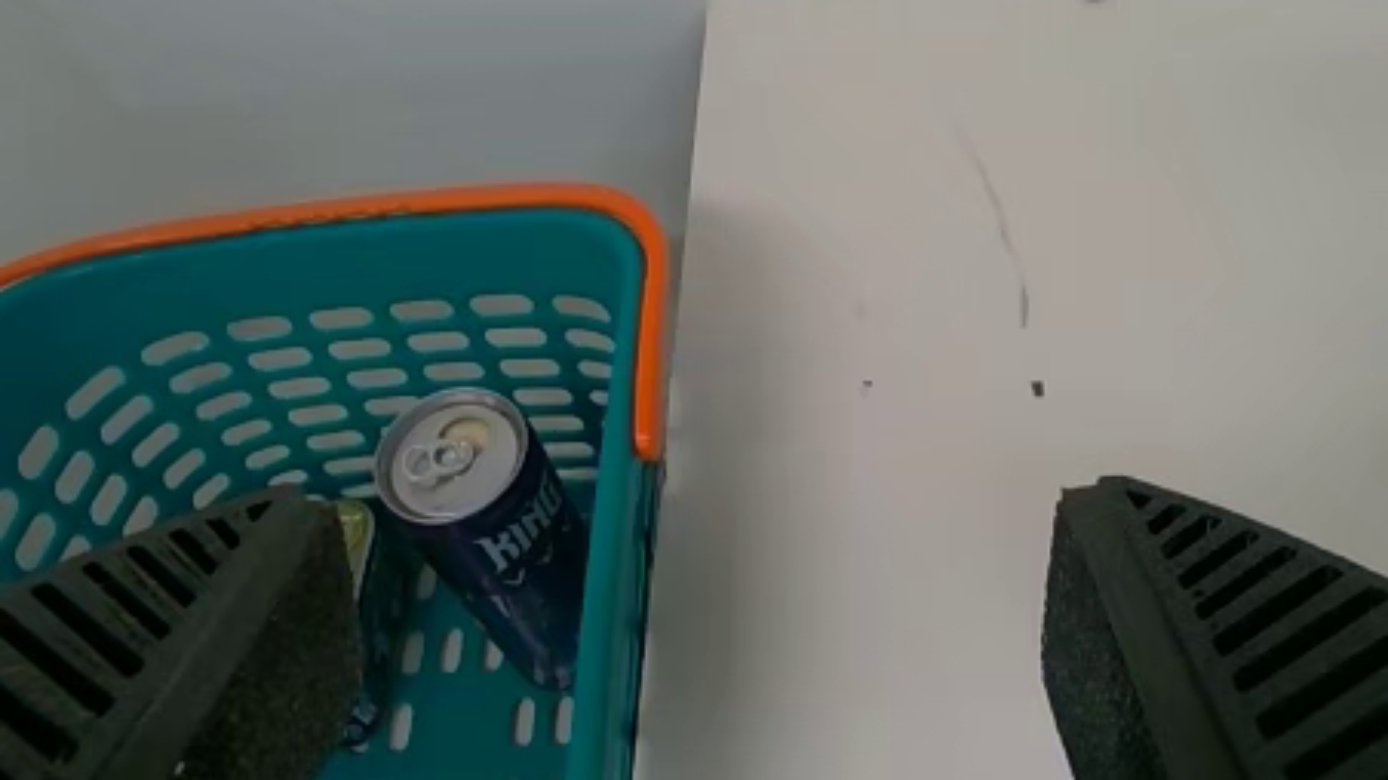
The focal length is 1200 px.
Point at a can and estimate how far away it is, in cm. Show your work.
Position in the image: (468, 486)
Edges: (445, 582), (561, 487)
Size in pixels = sqrt((561 - 445)^2 + (582 - 487)^2) = 150 px
Real size ≈ 5.3 cm
Distance from the camera = focal length * real size / size in pixels = 1200 * 5.3 / 150 = 42.4 cm
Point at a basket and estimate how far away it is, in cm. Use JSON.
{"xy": [115, 382], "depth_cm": 47.7}
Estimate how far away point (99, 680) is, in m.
0.087
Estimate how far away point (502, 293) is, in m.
0.463
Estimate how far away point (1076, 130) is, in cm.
46.9
